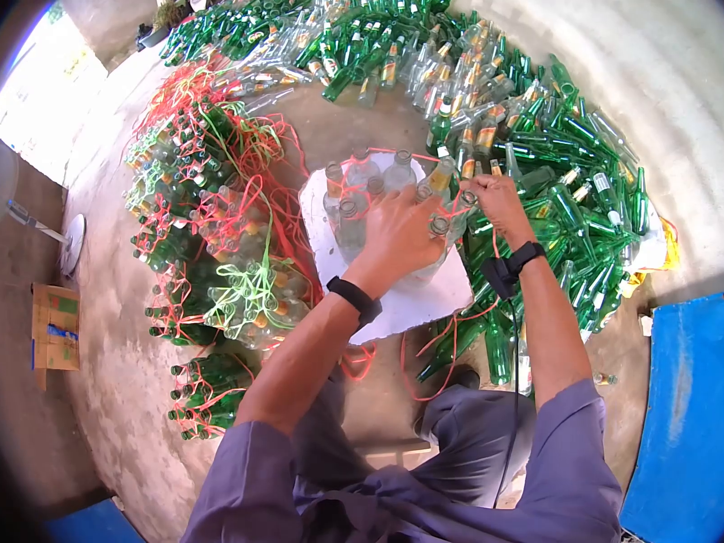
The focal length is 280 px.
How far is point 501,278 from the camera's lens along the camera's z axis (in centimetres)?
36.1

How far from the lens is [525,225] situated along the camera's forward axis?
344mm

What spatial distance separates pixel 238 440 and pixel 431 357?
0.64 meters

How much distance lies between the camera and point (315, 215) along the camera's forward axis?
67.5cm

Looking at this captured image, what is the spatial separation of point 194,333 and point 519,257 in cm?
80.9

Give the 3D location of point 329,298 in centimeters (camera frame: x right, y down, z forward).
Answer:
(-3.9, 3.3, 33.2)

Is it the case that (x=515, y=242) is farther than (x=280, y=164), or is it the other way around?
(x=280, y=164)

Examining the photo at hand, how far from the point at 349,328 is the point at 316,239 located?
14.87 inches

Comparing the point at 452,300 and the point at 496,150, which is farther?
the point at 496,150

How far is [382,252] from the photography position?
0.34m

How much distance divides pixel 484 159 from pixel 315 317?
2.901 ft

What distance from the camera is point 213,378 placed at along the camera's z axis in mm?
655

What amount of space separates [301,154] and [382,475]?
1025mm

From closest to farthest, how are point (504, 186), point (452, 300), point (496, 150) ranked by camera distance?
point (504, 186)
point (452, 300)
point (496, 150)

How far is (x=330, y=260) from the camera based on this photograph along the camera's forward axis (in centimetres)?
64.9

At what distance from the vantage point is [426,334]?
795 millimetres

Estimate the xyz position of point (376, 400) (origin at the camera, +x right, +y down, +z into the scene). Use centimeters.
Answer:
(3.7, 37.8, 75.9)

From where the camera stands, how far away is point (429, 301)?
0.61 metres

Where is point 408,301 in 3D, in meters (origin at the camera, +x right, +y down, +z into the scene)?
(0.104, 0.067, 0.617)

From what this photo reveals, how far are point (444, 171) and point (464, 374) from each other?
0.60m

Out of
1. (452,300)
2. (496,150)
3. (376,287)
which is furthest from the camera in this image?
(496,150)

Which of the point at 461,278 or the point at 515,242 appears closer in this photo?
the point at 515,242

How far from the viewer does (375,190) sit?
1.355 feet
